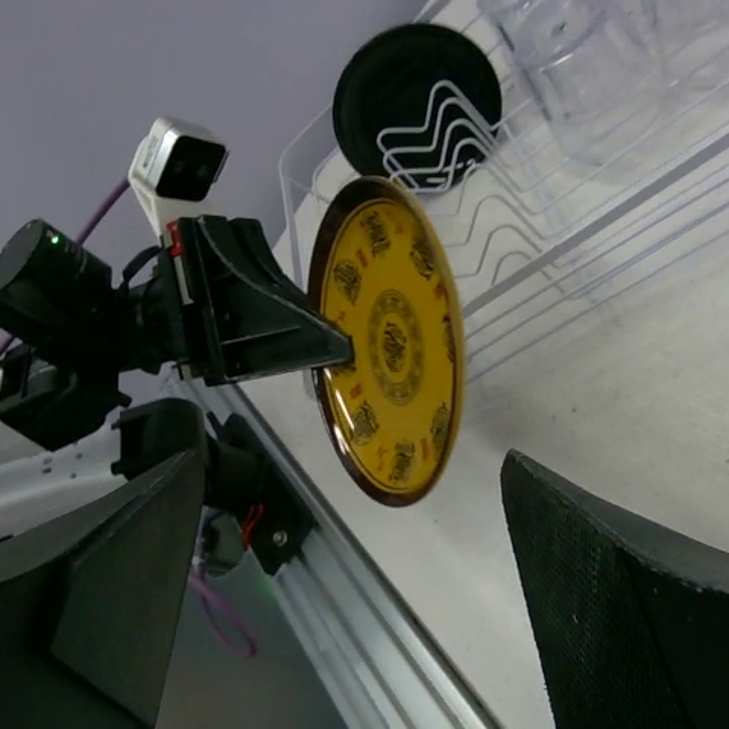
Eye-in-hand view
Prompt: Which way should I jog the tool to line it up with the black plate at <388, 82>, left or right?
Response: Right, as far as I can tell.

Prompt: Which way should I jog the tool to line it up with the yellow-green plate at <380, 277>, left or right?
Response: Right, as far as I can tell.

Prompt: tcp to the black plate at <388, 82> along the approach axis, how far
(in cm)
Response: Approximately 44 centimeters.

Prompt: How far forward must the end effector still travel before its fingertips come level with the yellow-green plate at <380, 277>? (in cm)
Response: 14 centimeters from the fingertips.

